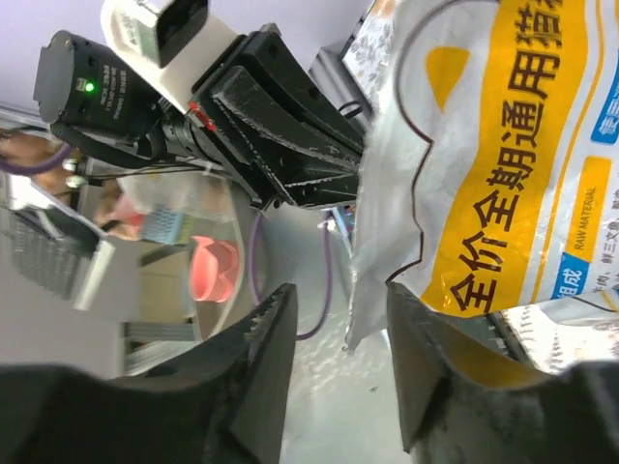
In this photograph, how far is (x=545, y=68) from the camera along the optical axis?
13.5 cm

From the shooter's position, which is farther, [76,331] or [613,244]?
[76,331]

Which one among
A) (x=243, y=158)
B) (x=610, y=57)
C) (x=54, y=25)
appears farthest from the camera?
(x=54, y=25)

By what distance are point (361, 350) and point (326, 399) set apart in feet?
0.343

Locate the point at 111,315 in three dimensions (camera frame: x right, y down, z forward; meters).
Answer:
(-0.814, 0.348, 1.795)

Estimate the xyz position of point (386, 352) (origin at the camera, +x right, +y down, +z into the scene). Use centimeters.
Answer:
(9.0, 14.1, 48.0)

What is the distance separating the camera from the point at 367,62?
0.621 meters

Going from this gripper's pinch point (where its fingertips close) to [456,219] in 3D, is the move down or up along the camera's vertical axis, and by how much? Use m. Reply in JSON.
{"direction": "up", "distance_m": 0.025}

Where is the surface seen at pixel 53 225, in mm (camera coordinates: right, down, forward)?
(-415, -10, 716)

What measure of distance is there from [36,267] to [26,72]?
36.6 cm

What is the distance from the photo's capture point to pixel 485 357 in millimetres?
77

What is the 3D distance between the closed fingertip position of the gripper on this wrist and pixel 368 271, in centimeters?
1.4

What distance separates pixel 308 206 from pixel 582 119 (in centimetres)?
18.0

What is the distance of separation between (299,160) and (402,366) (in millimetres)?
186

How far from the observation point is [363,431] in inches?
19.42

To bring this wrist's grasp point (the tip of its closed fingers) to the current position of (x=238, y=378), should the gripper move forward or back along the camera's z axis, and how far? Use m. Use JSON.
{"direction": "back", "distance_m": 0.080}

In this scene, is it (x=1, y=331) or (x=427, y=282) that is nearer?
(x=427, y=282)

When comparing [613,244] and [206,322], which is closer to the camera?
[613,244]

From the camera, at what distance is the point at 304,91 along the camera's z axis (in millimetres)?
244

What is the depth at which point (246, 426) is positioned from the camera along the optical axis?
7.1 cm

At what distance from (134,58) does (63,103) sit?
0.062 m

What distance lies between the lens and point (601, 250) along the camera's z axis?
14.8 centimetres

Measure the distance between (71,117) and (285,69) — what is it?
12.9 cm

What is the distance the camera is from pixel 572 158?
14.4 centimetres

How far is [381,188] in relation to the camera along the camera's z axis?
147 millimetres

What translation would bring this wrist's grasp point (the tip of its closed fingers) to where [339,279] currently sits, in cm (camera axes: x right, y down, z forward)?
(3.2, 4.8, 44.1)

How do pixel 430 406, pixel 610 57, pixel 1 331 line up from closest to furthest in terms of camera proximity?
pixel 430 406, pixel 610 57, pixel 1 331
